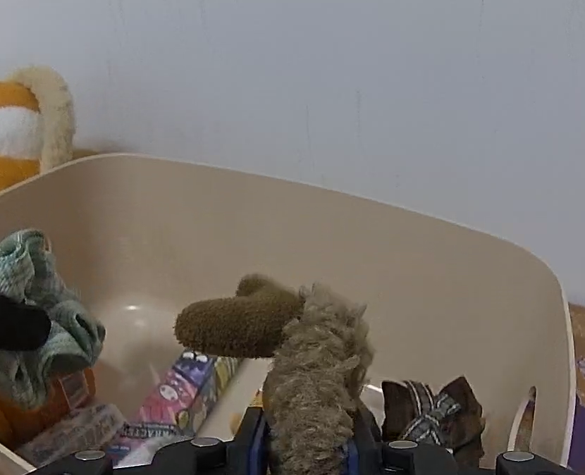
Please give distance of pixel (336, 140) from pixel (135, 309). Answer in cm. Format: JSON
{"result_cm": 20.5}
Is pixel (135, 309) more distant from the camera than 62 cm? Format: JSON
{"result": false}
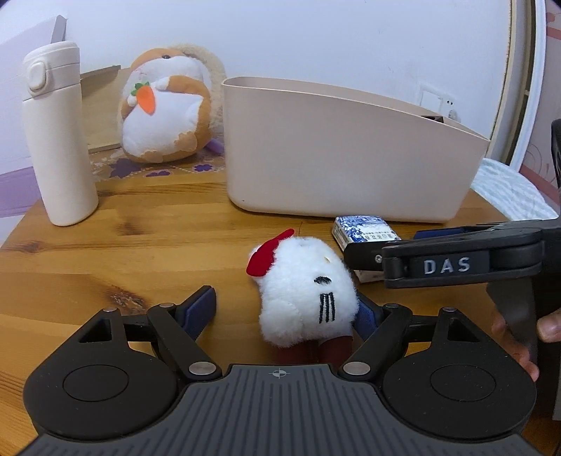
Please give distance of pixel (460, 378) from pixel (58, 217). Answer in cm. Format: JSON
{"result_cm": 31.6}
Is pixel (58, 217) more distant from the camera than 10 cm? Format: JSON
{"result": true}
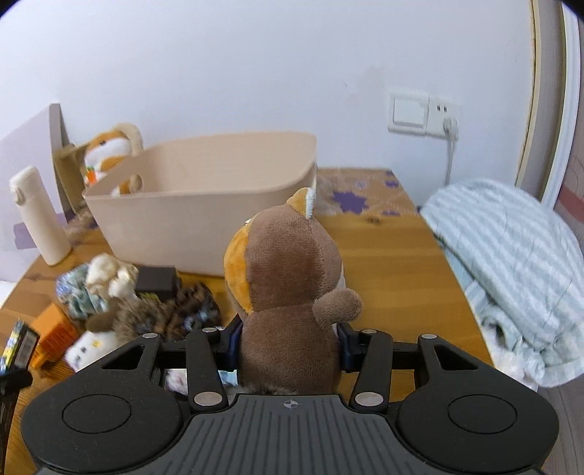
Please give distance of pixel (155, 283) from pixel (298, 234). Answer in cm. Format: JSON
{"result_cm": 18.9}
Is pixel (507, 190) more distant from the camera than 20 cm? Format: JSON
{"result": true}
